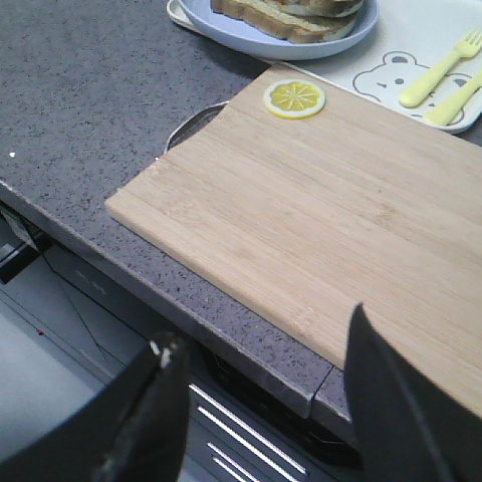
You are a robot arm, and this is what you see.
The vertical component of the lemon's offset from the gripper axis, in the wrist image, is 2.4 centimetres up.
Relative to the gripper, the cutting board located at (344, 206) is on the right.
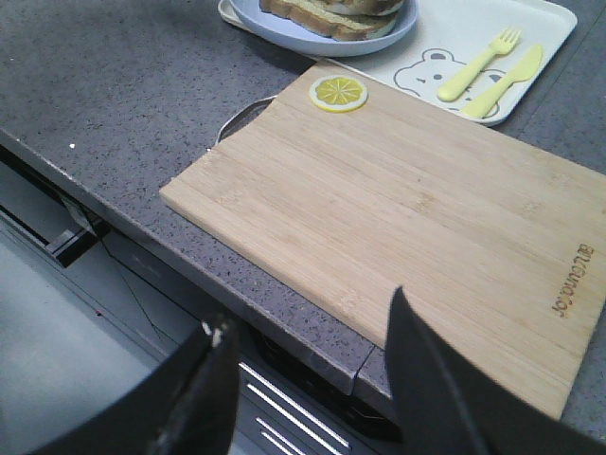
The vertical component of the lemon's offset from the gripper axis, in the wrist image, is 2.2 centimetres up.
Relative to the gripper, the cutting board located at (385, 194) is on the right.
